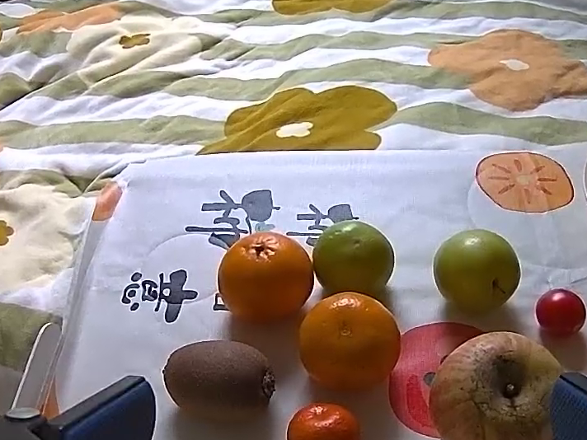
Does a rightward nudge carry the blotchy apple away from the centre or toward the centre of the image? Away from the centre.
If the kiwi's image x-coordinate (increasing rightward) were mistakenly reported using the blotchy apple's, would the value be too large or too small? Too large.
